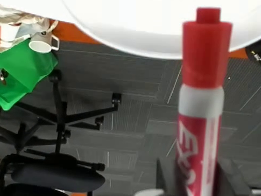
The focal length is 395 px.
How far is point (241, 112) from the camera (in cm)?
250.1
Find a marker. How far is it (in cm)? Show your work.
Pixel: (202, 101)
Edges: (178, 116), (221, 120)
Size in the image = √((221 − 178)² + (120 − 116)²) = 43 px
Physical size ≈ 1.6 cm
Depth = focal length × physical size / size in the image = 395 × 1.6 / 43 = 14.7 cm
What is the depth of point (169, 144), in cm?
327.6
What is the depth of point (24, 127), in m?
3.047
